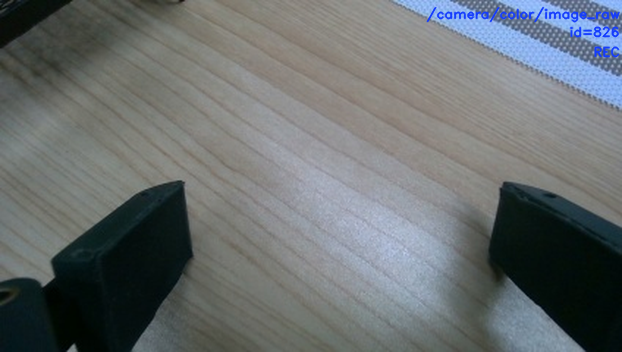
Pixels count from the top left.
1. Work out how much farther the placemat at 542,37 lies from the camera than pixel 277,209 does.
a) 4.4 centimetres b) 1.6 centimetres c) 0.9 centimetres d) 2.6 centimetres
d
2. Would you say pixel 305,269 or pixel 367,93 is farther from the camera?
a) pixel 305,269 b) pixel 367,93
b
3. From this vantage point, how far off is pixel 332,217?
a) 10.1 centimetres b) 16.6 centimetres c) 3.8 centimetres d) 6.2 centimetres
a
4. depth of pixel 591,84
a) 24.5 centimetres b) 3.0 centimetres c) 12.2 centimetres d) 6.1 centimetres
c
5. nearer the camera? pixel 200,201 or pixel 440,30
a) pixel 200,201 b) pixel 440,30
a
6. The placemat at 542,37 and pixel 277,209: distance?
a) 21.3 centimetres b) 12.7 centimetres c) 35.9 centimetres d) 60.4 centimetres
b
